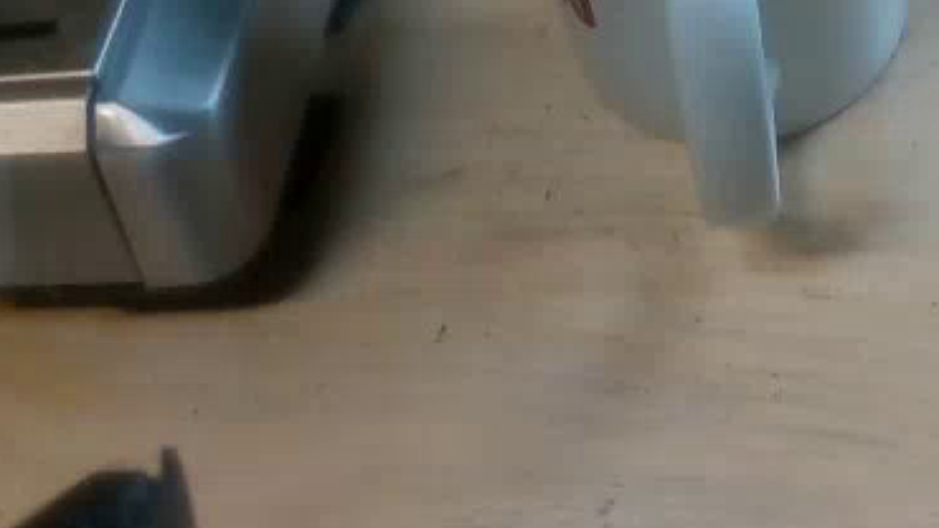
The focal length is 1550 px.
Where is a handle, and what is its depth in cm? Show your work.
Pixel: (711, 11)
Edge pixels: (673, 53), (759, 42)
Apparent span = sqrt((759 - 673)**2 + (53 - 42)**2) = 87 px
Actual span ~ 1.5 cm
Distance from the camera = focal length * actual span / apparent span = 1550 * 1.5 / 87 = 26.7 cm
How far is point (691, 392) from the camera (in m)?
0.317
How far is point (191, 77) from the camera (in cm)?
31.7
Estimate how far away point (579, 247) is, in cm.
34.3
